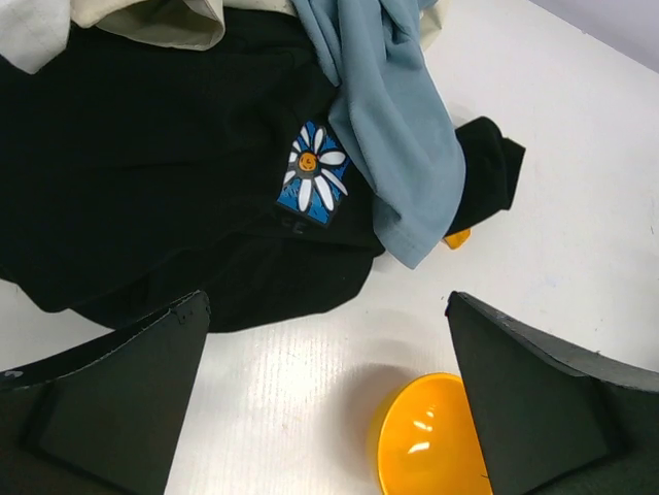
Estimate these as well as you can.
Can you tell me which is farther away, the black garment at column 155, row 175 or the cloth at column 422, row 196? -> It's the cloth.
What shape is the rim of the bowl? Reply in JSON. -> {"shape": "round"}
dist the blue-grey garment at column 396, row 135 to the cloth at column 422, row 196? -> About 5.4cm, straight-line.
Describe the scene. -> Several pieces of clothing or cloth in black, blue-grey and cream lie in a pile on a white surface. A shiny yellow-orange bowl sits near the bottom, partly hidden by one of the two dark gripper fingers.
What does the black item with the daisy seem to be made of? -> It seems to be made of soft fabric.
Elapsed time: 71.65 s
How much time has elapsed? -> The elapsed time is 71.65 s.
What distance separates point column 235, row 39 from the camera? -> I'd say 22.1cm.
